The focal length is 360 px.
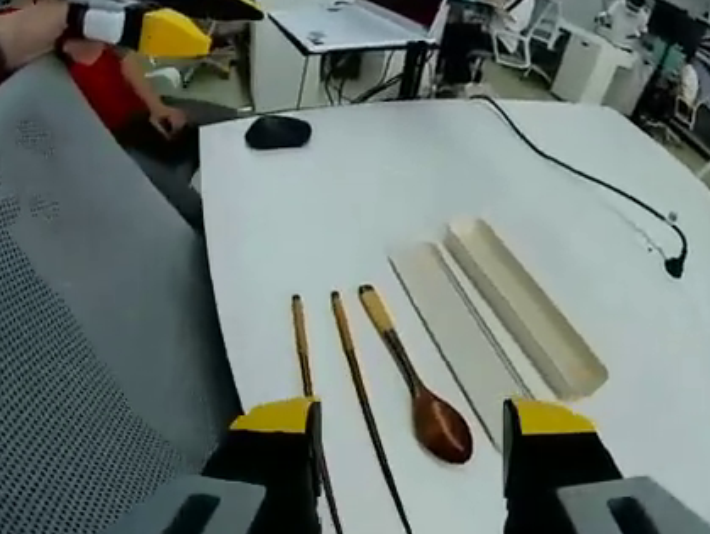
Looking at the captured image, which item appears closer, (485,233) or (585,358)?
(585,358)

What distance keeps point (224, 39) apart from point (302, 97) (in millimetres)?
1287

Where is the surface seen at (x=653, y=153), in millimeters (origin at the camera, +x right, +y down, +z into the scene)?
(808, -304, 693)

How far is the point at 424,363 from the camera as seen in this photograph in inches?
11.97

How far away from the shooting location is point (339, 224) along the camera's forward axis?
40.6cm

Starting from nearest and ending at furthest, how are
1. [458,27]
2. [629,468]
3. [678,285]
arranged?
[629,468] → [678,285] → [458,27]

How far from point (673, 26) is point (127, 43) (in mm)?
4689

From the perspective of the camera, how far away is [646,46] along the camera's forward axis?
253.6 cm

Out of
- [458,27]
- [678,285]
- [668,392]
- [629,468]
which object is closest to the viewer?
[629,468]

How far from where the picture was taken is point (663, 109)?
2.75 meters

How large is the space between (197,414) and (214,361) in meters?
0.07

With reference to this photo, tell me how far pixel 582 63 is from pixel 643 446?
3798 mm

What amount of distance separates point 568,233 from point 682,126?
15.353 feet

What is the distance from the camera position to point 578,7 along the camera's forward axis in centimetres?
371.9

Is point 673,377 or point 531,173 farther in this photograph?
point 531,173

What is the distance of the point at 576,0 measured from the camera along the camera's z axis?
3.70 m

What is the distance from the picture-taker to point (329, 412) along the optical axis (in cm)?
27.0

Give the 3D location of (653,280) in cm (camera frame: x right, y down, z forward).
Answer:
(42.4, 2.8, 38.5)

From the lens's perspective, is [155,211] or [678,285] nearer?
[155,211]

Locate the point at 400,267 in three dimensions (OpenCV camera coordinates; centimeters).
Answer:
(4.7, 0.0, 37.0)

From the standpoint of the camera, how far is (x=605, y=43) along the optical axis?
241.7cm

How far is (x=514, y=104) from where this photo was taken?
712 mm

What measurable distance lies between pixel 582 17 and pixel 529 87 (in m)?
2.84
